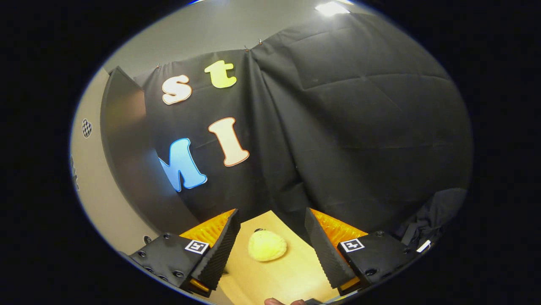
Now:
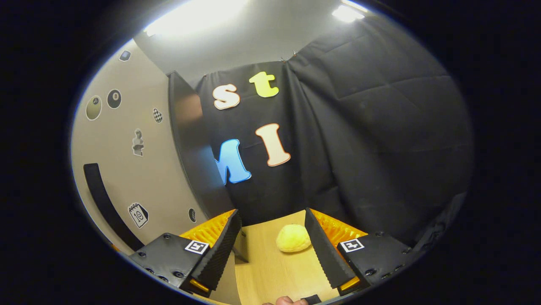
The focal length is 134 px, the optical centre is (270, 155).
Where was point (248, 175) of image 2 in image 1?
[204, 178]
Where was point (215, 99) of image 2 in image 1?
[164, 93]
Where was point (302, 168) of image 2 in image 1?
[263, 166]
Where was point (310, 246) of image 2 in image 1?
[287, 253]
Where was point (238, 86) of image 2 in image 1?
[191, 77]
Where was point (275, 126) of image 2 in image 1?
[231, 120]
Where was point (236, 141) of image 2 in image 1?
[187, 141]
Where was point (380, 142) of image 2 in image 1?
[351, 138]
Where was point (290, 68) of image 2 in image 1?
[253, 57]
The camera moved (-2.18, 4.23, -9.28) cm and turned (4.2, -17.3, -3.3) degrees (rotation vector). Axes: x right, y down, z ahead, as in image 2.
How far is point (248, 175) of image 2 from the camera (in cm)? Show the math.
Match in image 1: (204, 178)
Lens distortion: too large to triangulate
Depth by eye ≈ 83.1 cm
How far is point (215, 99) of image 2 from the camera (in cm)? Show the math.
Match in image 1: (164, 93)
Lens distortion: too large to triangulate
Depth by eye ≈ 80.5 cm
